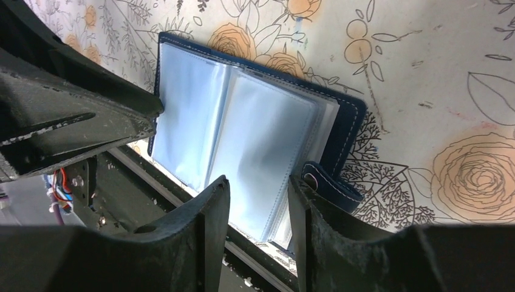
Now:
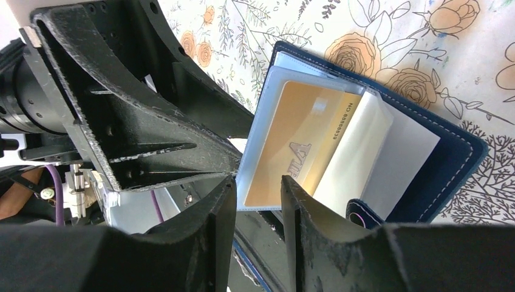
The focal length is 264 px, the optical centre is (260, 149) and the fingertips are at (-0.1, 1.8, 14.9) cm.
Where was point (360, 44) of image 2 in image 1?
[236, 34]
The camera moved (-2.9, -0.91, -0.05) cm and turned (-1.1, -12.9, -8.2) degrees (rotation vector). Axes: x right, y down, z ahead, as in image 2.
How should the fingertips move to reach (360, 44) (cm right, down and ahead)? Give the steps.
In image 1: (236, 34)
Lens distortion: small
Without the rotation = (236, 34) rotated by (1.1, 12.9, 8.2) degrees = (313, 28)
Disparity in x = 313 - 360 = -47 px
Pixels from centre = 313 - 260 = 53 px
Depth = (focal length * move right - pixels from centre * move ahead) / disparity = (264 * (-2.9) - 53 * (-0.05)) / (-47) = (-765.6 - (-2.65)) / (-47) = -762.95 / (-47) = 16.2 cm
Right of the camera = (x - centre x) * depth / focal length = (360 - 260) * 16.2 / 264 = 6.1 cm
Down from the camera = (y - centre y) * depth / focal length = (44 - 149) * 16.2 / 264 = -6.4 cm
From the fingertips = (right, down, depth) - fingertips = (6.1, -6.4, 16.2) - (-0.1, 1.8, 14.9) = (6.2, -8.2, 1.3) cm
Between the fingers? no
